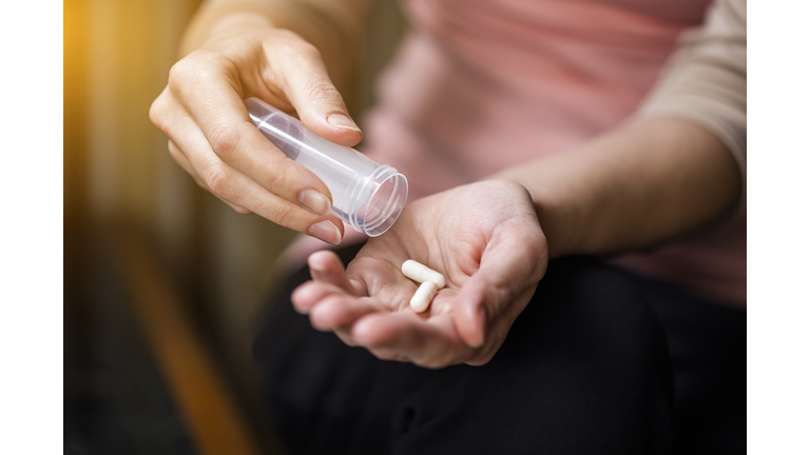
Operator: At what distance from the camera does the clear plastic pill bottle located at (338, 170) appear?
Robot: 312 millimetres
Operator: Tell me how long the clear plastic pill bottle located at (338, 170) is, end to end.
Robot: 78 millimetres
